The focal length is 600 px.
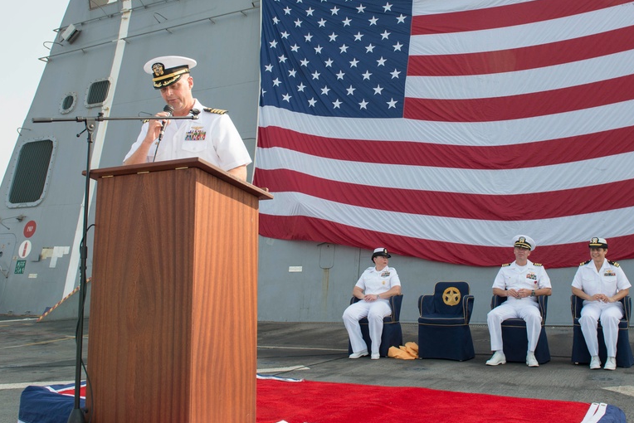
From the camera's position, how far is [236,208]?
2063 millimetres

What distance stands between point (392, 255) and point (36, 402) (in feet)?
18.2

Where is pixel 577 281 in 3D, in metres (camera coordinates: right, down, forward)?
(2.22, 0.60, 5.05)

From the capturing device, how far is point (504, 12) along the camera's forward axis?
721 centimetres

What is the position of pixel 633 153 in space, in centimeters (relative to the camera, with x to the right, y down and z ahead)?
(336, -62, 622)

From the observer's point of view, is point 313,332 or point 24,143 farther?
point 24,143

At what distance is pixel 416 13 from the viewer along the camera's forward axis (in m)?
7.78

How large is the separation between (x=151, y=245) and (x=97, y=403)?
0.54m

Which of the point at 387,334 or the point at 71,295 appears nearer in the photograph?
the point at 387,334

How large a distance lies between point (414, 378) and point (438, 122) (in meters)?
4.04

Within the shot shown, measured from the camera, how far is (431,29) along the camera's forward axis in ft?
25.1

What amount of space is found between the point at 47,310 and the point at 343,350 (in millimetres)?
6286

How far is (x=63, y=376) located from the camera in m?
4.33

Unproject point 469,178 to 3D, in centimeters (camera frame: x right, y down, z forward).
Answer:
(180, -39, 703)

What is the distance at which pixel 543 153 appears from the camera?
671 cm

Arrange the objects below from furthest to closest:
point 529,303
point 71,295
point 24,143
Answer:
1. point 24,143
2. point 71,295
3. point 529,303

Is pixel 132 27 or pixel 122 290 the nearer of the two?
pixel 122 290

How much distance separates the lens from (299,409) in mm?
2432

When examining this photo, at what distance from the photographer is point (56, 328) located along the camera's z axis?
336 inches

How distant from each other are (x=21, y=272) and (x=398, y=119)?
7333mm

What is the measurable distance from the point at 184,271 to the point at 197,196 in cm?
23

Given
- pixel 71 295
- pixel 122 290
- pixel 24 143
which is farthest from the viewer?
pixel 24 143

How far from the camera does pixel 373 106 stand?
7.74 meters
